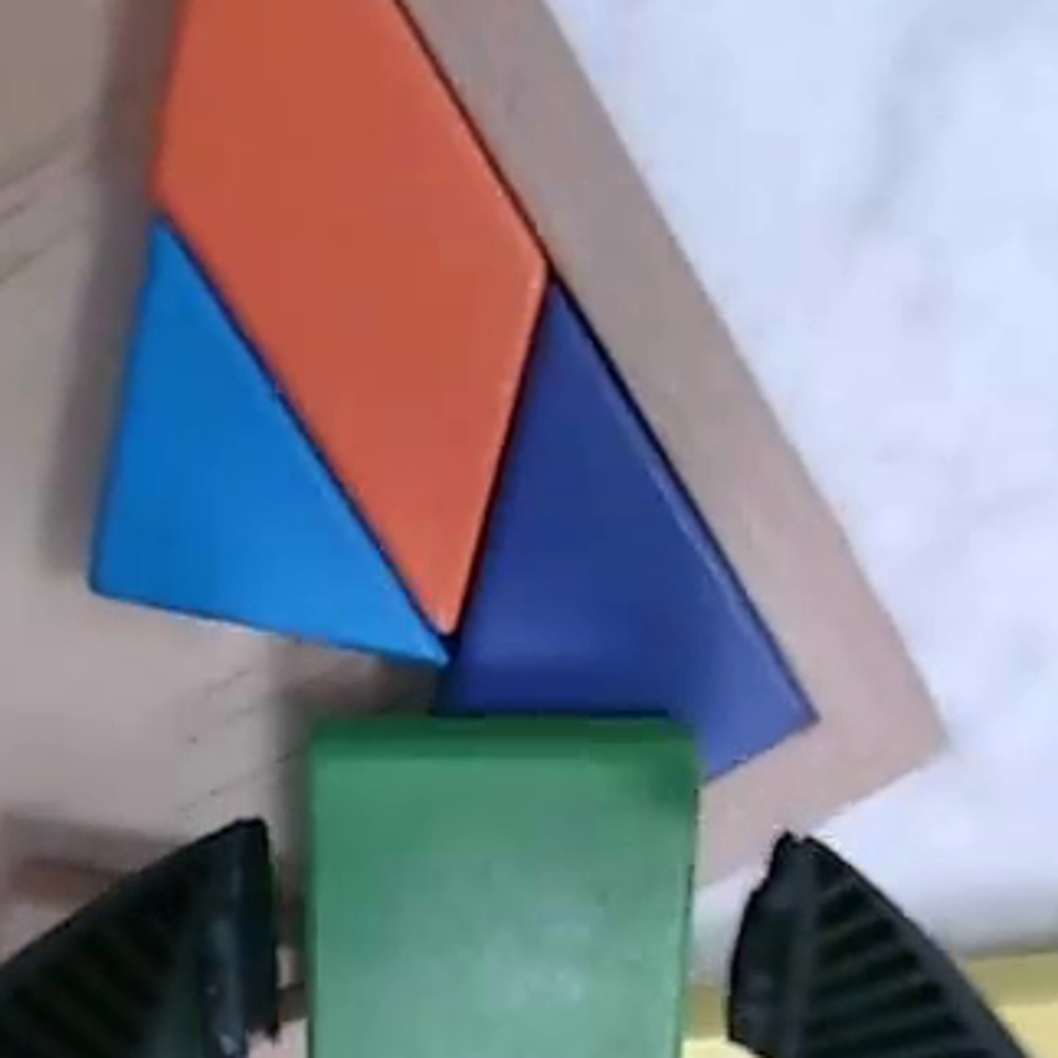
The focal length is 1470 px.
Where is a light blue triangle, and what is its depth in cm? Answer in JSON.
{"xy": [214, 496], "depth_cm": 13.1}
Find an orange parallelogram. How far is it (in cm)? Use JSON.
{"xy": [345, 181], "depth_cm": 12.3}
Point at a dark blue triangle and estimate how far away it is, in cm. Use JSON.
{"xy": [623, 571], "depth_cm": 13.5}
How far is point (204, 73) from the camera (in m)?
0.12
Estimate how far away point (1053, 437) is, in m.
0.14
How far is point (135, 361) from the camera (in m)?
0.13
